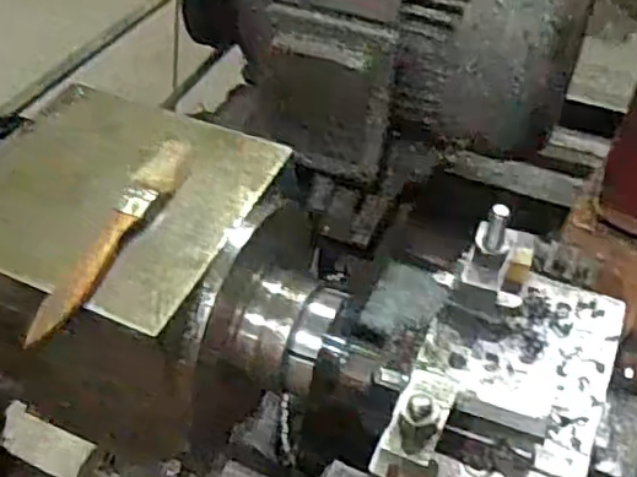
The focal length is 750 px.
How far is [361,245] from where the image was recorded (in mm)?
721

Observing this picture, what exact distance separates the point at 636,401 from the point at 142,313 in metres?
0.34

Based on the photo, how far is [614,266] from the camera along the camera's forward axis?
0.60m

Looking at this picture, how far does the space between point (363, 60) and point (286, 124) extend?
125 millimetres

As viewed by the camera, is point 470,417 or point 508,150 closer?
point 470,417

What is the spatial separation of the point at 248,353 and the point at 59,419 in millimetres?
260

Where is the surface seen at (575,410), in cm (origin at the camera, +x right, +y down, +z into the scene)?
(15.3, 10.3, 44.9)

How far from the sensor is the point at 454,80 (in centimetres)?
64.3

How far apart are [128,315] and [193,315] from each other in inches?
1.32

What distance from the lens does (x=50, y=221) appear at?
46.9 cm

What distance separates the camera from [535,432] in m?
0.42

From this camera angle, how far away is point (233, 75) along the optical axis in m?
0.80

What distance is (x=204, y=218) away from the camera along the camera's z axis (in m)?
0.43

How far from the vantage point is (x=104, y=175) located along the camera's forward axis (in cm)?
50.0

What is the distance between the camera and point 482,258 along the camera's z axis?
470 mm

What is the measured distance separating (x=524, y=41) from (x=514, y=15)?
0.02 metres

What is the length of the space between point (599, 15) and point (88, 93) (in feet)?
2.97

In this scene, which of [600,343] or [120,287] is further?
[600,343]

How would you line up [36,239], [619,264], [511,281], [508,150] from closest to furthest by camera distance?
1. [36,239]
2. [511,281]
3. [619,264]
4. [508,150]

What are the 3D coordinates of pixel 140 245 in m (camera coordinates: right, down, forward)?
(-0.099, 0.004, 0.414)

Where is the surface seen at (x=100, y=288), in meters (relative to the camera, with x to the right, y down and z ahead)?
(-0.116, 0.027, 0.393)

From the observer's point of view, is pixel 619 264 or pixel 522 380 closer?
pixel 522 380

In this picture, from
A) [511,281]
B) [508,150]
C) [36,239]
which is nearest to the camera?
[36,239]
